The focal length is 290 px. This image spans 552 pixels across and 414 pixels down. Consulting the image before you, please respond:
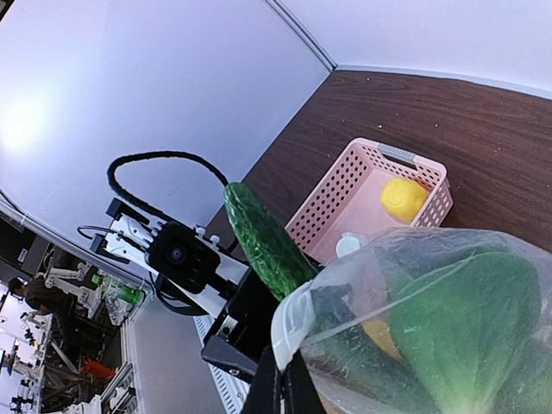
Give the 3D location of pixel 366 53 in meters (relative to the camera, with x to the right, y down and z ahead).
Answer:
(0.244, -0.432, 0.732)

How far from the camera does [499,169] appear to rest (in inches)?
14.41

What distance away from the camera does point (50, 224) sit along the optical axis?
731 millimetres

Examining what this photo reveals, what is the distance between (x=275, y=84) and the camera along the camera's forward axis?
0.91 metres

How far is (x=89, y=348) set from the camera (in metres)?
3.01

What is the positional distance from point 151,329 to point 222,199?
50.6 cm

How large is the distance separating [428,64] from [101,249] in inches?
29.87

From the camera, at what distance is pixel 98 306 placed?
1293 millimetres

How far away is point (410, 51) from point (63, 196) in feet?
3.42

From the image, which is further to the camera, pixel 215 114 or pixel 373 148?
pixel 215 114

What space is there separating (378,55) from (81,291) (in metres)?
1.67

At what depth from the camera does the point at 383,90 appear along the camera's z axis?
2.163 feet

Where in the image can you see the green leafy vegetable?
(466, 318)

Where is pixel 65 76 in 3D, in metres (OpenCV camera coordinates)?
(-0.597, -0.359, 0.608)

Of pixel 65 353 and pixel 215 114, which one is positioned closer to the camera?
pixel 215 114

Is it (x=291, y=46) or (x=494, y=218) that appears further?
(x=291, y=46)

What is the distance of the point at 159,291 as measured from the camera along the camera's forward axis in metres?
0.27

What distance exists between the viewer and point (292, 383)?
69 millimetres
